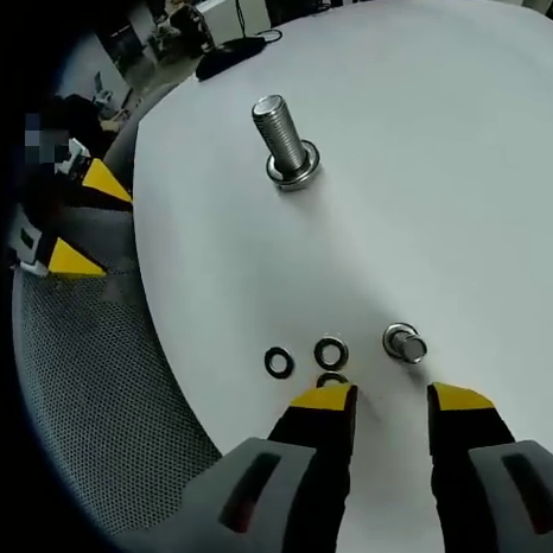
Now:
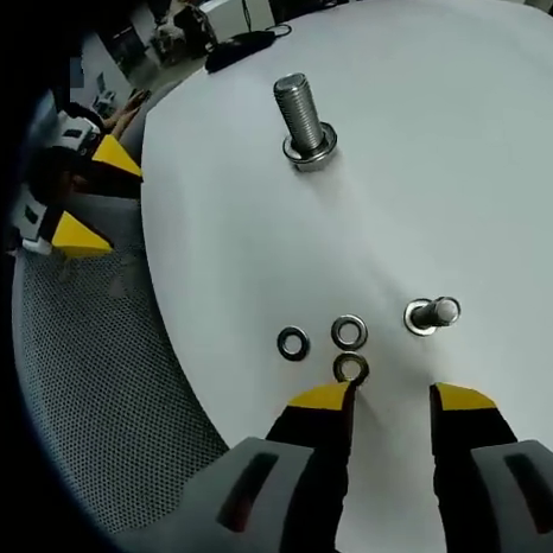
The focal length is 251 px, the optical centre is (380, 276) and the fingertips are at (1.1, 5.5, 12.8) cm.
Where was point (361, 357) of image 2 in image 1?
[343, 377]
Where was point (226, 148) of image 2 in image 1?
[213, 165]
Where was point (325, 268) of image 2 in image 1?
[309, 289]
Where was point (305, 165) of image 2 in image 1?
[289, 186]
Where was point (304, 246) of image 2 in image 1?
[288, 266]
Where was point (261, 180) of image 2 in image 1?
[247, 200]
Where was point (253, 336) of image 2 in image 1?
[241, 354]
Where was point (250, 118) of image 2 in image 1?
[237, 132]
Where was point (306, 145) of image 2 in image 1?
[289, 166]
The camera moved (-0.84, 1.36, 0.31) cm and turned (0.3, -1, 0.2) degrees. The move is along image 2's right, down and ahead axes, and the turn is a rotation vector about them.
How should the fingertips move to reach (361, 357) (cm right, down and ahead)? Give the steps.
Same point in image 1: (343, 377)
Lens distortion: too large to triangulate
Depth ≈ 13.0 cm
Right of the camera = (x - centre x) * depth / focal length = (361 - 380) * 13.0 / 251 = -1.0 cm
Down from the camera = (y - centre y) * depth / focal length = (357 - 276) * 13.0 / 251 = 4.2 cm
From the fingertips = (right, down, depth) - fingertips = (-1.0, 4.2, 13.0) - (1.1, 5.5, 12.8) = (-2.1, -1.3, 0.2) cm
Between the fingers? maybe
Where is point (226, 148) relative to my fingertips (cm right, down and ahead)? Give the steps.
Same point in image 1: (213, 165)
Lens distortion: too large to triangulate
Depth ≈ 16.6 cm
Right of the camera ≈ -13.4 cm
Down from the camera ≈ -11.1 cm
From the fingertips = (right, down, depth) - fingertips = (-13.4, -11.1, 16.6) - (1.1, 5.5, 12.8) = (-14.5, -16.6, 3.8) cm
Between the fingers? no
